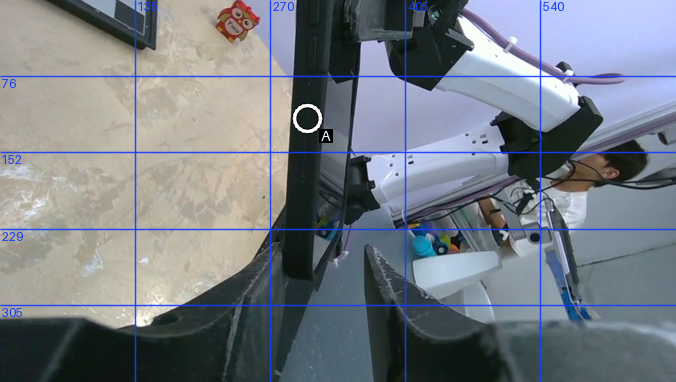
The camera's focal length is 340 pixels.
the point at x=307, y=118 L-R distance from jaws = left: 0.4 centimeters
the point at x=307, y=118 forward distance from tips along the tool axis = 1.6 centimeters
